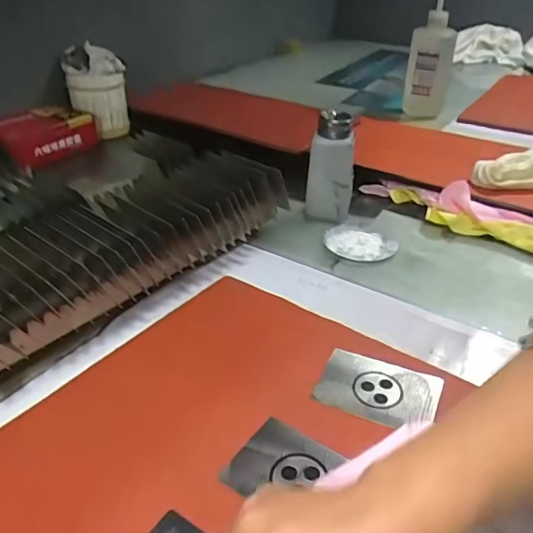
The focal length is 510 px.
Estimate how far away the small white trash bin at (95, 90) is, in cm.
91.0
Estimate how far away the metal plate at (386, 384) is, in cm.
39.2
